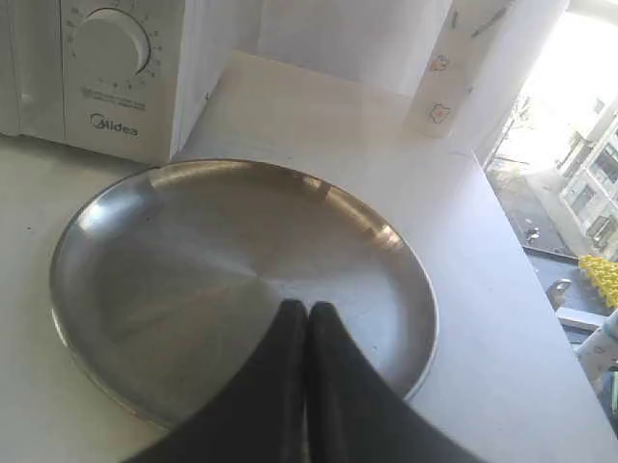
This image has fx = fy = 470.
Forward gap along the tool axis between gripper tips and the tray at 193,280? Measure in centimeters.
Roughly 20.0 cm ahead of the tips.
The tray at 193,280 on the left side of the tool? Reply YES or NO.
YES
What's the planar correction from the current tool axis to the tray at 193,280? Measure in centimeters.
You'd move 7.8 cm left and 9.2 cm down.
